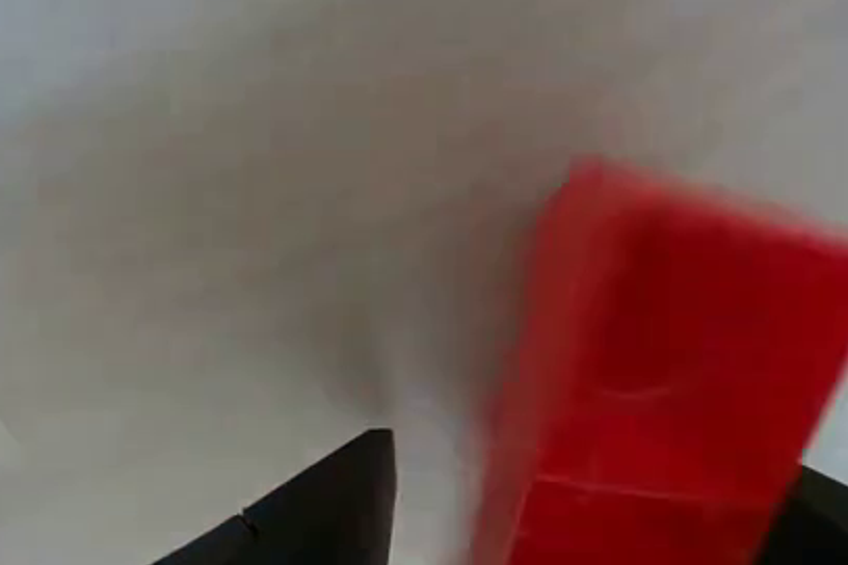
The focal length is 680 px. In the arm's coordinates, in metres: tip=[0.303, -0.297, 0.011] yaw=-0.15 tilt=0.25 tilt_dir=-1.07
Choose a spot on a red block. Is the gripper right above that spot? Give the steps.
Red block: pixel (661, 449)
Going straight down, the gripper lands at: (537, 448)
Offset right in the picture ~ 0.008 m
Offset up in the picture ~ 0.021 m
Picture right, in the arm's axes = (cos(yaw), sin(yaw)) = (cos(-0.15), sin(-0.15)) = (0.989, -0.149)
Picture up, in the arm's axes = (-sin(yaw), cos(yaw)) = (0.149, 0.989)
Move = offset right * picture right + offset up * picture up = 0.008 * (0.989, -0.149) + 0.021 * (0.149, 0.989) = (0.011, 0.020) m
Target = tip + move = (0.303, -0.297) + (0.011, 0.020) = (0.314, -0.277) m
Length of the move = sqrt(0.011**2 + 0.020**2) = 0.023 m
Lined up (within 0.02 m)? 0.023 >= 0.02, so no
